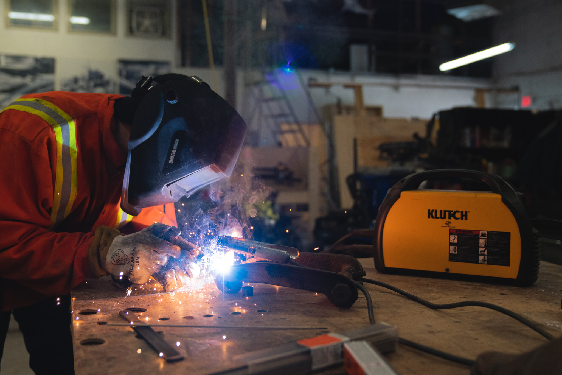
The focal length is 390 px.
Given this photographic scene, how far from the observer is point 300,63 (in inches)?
404

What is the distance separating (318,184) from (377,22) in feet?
24.9

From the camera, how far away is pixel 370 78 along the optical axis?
1094 centimetres

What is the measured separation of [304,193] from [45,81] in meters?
6.01

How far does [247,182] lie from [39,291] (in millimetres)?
1091

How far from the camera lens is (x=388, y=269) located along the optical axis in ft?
4.25

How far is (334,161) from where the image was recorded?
9.48m

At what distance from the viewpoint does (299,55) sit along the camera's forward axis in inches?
394

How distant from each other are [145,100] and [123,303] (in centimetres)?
59

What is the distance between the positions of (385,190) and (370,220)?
67cm

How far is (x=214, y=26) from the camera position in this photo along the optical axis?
8.40 m

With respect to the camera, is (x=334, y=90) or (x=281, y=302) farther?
(x=334, y=90)

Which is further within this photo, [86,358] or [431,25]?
[431,25]

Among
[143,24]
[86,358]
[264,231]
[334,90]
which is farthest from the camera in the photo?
[334,90]

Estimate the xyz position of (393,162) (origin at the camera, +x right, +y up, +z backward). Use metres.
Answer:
(1.41, 0.32, -4.84)

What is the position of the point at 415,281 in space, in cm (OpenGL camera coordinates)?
(42, -29, -120)

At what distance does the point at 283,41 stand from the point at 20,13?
17.6 feet

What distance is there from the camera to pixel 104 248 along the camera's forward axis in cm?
104

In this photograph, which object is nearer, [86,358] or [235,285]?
[86,358]

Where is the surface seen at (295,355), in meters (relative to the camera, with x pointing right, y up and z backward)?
(0.02, -0.26, -0.60)

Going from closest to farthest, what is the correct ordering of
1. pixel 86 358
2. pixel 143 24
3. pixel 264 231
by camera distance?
1. pixel 86 358
2. pixel 264 231
3. pixel 143 24

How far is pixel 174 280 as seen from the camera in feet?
3.78

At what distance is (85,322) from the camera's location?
82 centimetres
